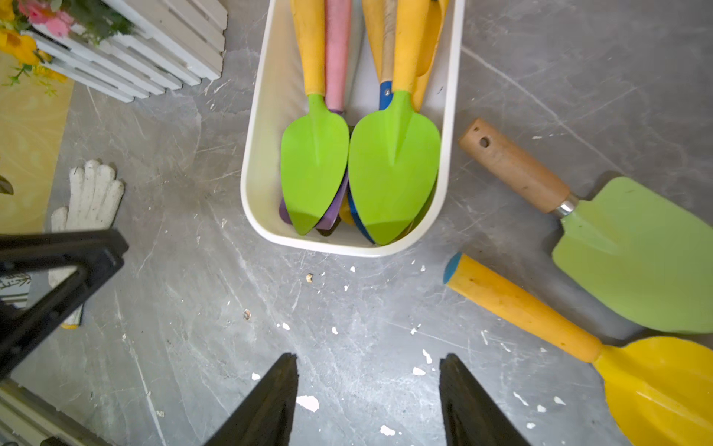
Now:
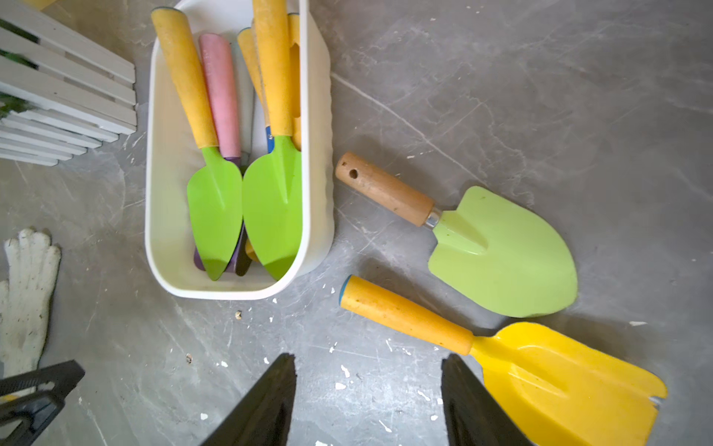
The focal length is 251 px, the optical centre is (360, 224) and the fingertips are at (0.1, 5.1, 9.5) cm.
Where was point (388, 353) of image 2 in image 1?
[481, 345]
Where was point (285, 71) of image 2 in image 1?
[423, 22]
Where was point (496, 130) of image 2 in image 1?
[651, 120]
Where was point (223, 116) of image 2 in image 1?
[336, 65]
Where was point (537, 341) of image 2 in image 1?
[686, 361]
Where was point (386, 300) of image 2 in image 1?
[504, 286]
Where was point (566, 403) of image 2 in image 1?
out of view
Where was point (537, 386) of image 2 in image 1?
[676, 413]
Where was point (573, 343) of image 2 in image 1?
out of view
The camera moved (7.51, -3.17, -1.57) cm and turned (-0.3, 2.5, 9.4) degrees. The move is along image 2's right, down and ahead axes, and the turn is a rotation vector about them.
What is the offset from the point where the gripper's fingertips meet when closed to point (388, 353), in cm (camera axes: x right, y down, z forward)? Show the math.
Same point in image 1: (481, 345)
Lens distortion: small
With the camera's turn undone = (481, 345) rotated by (0.3, -2.5, -9.4) degrees = (485, 321)
Shift in x = 485 − 388 = 97 px
Pixels from centre = 485 − 360 = 125 px
Depth = (focal length × move right − pixels from centre × move ahead) ÷ shift = (251 × 7.51 − 125 × (-1.57)) ÷ 97 = (1885.01 − (-196.25)) ÷ 97 = 2081.26 ÷ 97 = 21.5 cm
Right of the camera ≈ 2.4 cm
Down from the camera ≈ 10.3 cm
From the fingertips = (right, down, depth) − fingertips = (2.4, 10.3, 21.5) − (0.1, 5.1, 9.5) = (2.3, 5.2, 12.0) cm
If I closed now, would that point be between the fingertips? no
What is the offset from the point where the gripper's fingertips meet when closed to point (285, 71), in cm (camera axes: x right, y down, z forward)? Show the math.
Same point in image 1: (423, 22)
Lens distortion: small
With the camera's turn undone = (423, 22) rotated by (0.3, -2.5, -9.4) degrees = (378, 15)
Shift in x = 378 − 285 = 93 px
Pixels from centre = 378 − 360 = 18 px
Depth = (focal length × move right − pixels from centre × move ahead) ÷ shift = (251 × 7.51 − 18 × (-1.57)) ÷ 93 = (1885.01 − (-28.26)) ÷ 93 = 1913.27 ÷ 93 = 20.6 cm
Right of the camera ≈ -6.2 cm
Down from the camera ≈ -11.7 cm
From the fingertips = (right, down, depth) − fingertips = (-6.2, -11.7, 20.6) − (0.1, 5.1, 9.5) = (-6.3, -16.8, 11.1) cm
If I closed now, would that point be between the fingertips? no
